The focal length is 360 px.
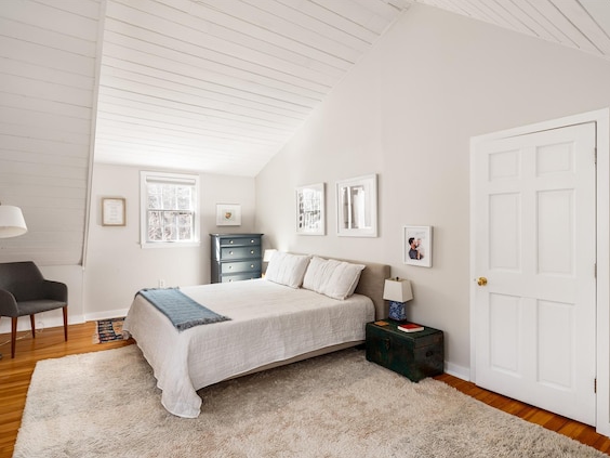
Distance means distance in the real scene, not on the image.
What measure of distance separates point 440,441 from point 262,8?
3469 millimetres

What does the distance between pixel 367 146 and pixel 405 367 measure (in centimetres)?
221

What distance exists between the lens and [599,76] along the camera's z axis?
7.33ft

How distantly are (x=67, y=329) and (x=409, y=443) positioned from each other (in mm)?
3976

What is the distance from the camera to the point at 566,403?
2.40 m

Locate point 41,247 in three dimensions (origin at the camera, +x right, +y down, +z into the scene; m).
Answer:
(-3.18, 0.22, 4.33)

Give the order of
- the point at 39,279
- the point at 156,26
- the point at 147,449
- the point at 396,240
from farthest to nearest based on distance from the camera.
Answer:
1. the point at 39,279
2. the point at 396,240
3. the point at 156,26
4. the point at 147,449

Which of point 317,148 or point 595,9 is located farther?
point 317,148

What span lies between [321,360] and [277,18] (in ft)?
10.3

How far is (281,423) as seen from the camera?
231 centimetres

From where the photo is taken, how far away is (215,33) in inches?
126

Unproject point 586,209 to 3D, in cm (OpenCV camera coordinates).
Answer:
(179, -12, 229)

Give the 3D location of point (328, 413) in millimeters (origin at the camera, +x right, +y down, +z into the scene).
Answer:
(159, 1249, 2450)

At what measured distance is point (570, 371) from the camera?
2.38 metres

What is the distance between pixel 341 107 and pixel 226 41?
4.83 ft

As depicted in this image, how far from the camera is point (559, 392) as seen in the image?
95.8 inches

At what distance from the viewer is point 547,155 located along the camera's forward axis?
2.48 m

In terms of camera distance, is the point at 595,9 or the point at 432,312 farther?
the point at 432,312

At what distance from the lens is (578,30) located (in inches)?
64.7

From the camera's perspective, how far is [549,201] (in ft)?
8.12

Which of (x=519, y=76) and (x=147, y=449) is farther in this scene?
(x=519, y=76)

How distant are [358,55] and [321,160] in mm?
1254

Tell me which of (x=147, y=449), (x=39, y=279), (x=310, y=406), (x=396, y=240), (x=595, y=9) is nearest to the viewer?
(x=595, y=9)
